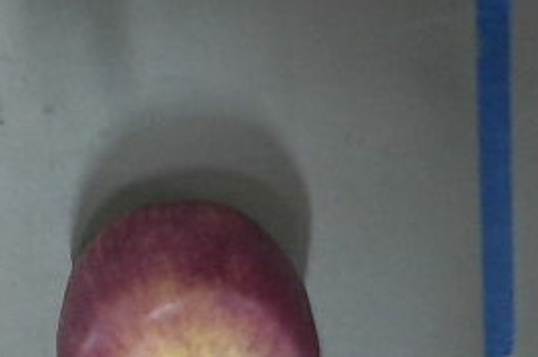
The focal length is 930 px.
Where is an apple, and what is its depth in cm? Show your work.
Pixel: (187, 341)
Edges: (59, 350), (318, 350)
Span in the image = 318 - 59 = 259 px
Physical span ≈ 6.7 cm
Distance = focal length × physical span / span in the image = 930 × 6.7 / 259 = 24.1 cm
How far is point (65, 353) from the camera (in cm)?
24.3
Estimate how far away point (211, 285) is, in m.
0.231
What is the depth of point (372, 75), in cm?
27.0
